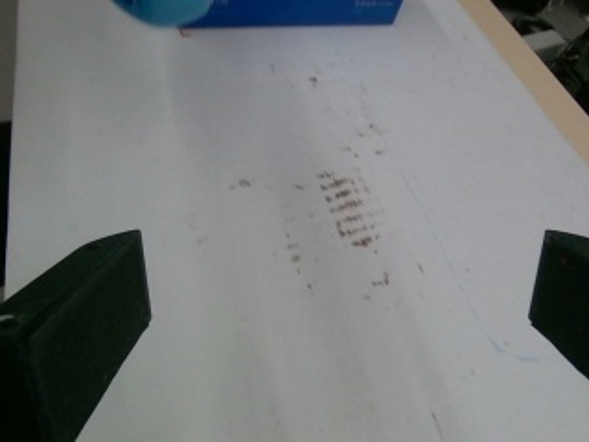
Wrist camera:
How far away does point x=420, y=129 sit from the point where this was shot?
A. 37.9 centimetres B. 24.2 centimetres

A

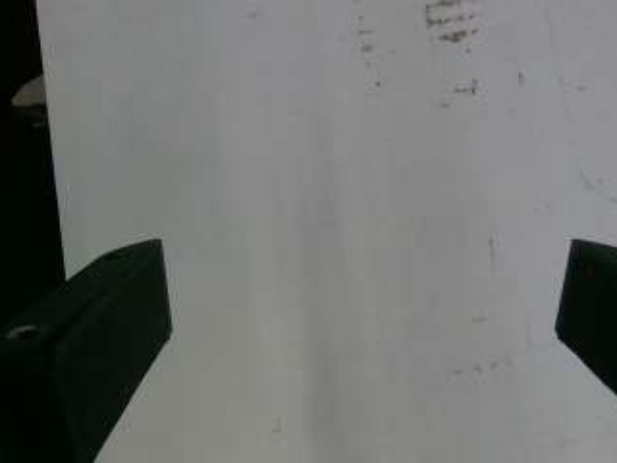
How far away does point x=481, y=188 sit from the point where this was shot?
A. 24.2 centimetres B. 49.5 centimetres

A

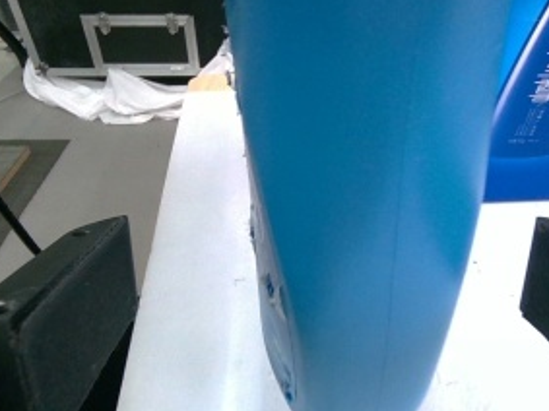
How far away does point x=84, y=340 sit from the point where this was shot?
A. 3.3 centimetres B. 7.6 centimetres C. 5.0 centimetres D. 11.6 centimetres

B

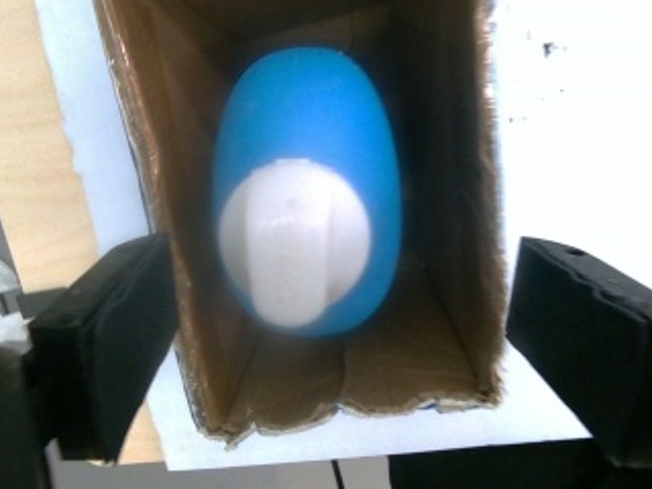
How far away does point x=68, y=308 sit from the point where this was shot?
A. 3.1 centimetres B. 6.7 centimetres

B

